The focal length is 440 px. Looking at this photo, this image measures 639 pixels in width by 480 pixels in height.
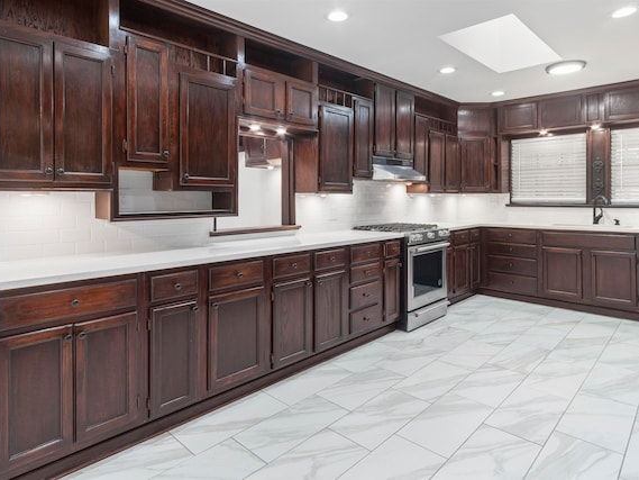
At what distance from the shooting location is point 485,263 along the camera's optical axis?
5.65 meters

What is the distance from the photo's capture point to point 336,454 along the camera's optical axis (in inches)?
88.1

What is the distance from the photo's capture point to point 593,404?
2719mm

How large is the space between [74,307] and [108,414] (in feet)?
1.93

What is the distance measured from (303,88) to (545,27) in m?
1.89

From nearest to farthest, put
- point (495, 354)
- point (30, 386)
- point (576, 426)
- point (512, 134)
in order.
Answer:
point (30, 386) < point (576, 426) < point (495, 354) < point (512, 134)

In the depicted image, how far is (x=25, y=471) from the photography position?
2.00 metres

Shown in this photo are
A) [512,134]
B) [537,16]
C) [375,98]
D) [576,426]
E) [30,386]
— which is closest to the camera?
[30,386]

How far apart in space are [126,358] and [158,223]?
1.03 metres

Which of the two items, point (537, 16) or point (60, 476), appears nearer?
point (60, 476)

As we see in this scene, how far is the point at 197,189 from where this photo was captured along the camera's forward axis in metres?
2.88

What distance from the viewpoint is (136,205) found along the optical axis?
2.90 metres

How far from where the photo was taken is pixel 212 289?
265cm

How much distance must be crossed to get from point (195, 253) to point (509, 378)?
7.75 feet

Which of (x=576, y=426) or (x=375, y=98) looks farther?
(x=375, y=98)

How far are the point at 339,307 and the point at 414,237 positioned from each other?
46.7 inches

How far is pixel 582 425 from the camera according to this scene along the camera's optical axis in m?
2.47

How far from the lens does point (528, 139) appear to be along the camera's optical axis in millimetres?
5743

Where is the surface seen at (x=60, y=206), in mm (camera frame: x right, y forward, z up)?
(-1496, 2575, 195)

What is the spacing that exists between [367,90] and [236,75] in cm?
167

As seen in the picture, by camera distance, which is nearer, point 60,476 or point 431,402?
point 60,476

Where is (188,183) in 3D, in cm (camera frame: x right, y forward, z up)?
(-83, 281, 36)

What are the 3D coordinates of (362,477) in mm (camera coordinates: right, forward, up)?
(201, 2046, -1109)
